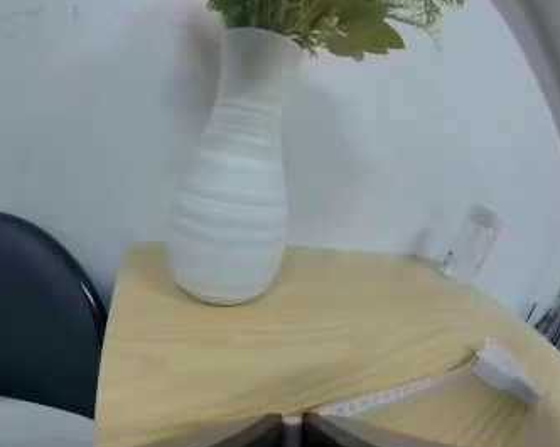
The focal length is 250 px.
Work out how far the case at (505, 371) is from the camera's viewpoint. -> About 161 mm.
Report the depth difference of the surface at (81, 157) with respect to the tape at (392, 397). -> About 83 mm.
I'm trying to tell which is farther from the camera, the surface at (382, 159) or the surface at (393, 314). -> The surface at (382, 159).
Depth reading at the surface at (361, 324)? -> About 218 mm.
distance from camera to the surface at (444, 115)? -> About 400 mm.
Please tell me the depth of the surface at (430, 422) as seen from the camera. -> About 123 mm.
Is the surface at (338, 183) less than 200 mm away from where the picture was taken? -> No.
